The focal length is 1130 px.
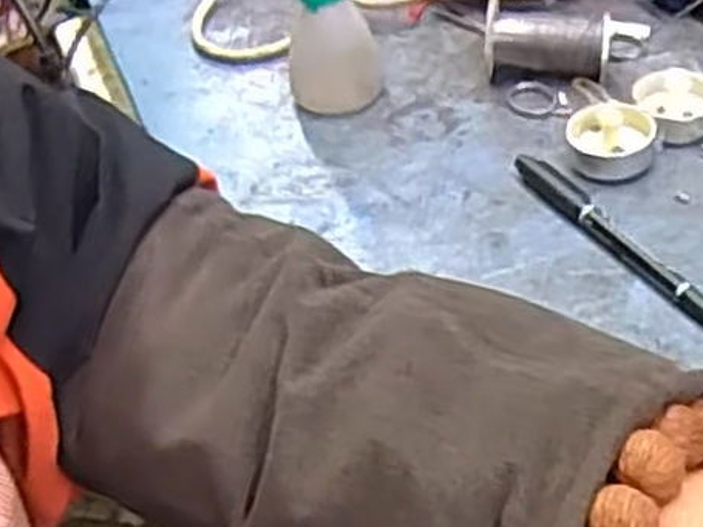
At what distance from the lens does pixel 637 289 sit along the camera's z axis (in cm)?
45.8

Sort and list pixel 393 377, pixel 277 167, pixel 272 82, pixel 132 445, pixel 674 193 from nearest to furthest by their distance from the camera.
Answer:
pixel 393 377 → pixel 132 445 → pixel 674 193 → pixel 277 167 → pixel 272 82

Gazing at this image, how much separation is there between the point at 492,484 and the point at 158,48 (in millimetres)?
451

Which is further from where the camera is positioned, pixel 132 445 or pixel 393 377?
pixel 132 445

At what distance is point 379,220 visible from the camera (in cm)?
52.0

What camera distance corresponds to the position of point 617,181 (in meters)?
0.506

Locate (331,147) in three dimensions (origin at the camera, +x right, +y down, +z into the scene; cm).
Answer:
(-1.0, -5.8, 56.2)

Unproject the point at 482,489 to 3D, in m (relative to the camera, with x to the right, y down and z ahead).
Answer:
(0.033, 0.057, 0.285)

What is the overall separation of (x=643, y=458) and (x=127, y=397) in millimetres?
161

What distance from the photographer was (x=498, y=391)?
31.0 cm

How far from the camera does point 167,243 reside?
382 millimetres

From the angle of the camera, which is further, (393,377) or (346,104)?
(346,104)

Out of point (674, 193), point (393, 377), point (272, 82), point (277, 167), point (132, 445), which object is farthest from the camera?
point (272, 82)

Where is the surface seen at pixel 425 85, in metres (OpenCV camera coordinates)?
(0.039, -0.095, 0.595)

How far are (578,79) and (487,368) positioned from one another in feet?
0.966

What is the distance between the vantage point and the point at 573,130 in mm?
528

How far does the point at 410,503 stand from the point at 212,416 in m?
0.074

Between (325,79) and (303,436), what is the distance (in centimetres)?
29.8

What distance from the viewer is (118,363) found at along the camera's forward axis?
0.360 m

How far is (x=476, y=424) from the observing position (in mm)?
303

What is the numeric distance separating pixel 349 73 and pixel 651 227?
0.605 ft

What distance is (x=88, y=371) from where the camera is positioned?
14.37 inches

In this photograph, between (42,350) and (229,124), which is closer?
(42,350)
